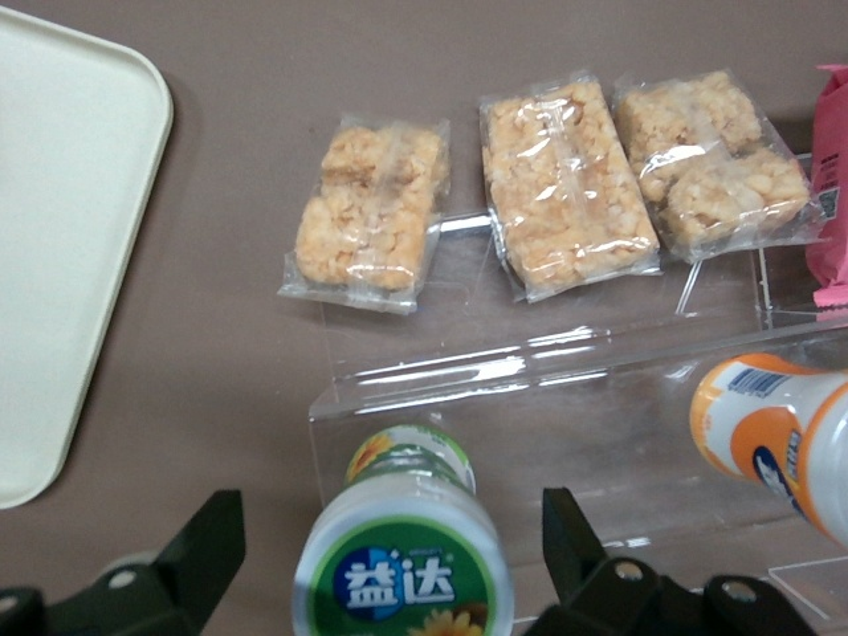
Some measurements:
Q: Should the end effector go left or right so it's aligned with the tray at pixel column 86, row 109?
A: My answer: left.
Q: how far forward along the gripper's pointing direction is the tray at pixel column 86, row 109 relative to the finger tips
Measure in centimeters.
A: Looks like 15.4 centimeters.
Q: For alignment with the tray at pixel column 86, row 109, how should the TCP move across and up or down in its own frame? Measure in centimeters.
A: Move the gripper 18.8 centimeters left and 15.5 centimeters up.
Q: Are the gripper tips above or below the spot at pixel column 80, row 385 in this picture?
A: The gripper tips appear below the spot at pixel column 80, row 385 in the picture.
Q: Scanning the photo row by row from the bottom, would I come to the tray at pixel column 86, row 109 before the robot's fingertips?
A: No.
